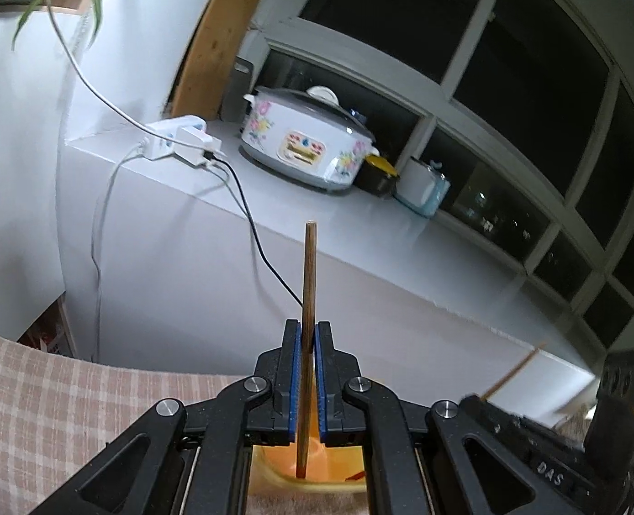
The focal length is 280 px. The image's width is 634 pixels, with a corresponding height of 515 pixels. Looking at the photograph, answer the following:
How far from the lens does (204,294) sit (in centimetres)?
38.2

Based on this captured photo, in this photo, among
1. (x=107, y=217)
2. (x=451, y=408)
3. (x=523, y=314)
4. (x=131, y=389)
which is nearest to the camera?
(x=451, y=408)

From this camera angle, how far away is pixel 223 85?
70.8cm

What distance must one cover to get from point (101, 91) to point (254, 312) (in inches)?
17.41

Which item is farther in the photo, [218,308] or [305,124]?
[305,124]

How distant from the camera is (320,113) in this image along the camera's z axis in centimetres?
44.4

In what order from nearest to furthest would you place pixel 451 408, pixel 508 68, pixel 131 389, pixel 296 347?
pixel 451 408 → pixel 296 347 → pixel 131 389 → pixel 508 68

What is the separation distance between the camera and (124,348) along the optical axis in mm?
467

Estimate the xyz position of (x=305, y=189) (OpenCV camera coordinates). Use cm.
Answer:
(-2.1, -12.8, 52.1)

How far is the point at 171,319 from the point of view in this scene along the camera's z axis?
41.3cm

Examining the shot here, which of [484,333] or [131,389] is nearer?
[131,389]

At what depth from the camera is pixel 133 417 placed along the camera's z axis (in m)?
0.226

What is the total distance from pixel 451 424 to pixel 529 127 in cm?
136.4

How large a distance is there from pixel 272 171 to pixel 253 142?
0.072 meters

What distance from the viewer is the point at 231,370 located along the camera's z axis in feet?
1.504

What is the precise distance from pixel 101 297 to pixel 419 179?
893 mm

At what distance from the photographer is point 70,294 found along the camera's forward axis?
1.352 feet

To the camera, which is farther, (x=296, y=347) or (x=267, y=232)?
(x=267, y=232)

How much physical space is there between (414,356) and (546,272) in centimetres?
138.9

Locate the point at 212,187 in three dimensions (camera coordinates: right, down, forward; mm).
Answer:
(-139, -95, 352)

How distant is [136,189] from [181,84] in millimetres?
363

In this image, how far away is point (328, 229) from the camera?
406 mm

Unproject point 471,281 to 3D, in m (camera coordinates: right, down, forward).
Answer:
(0.338, 0.052, 0.547)
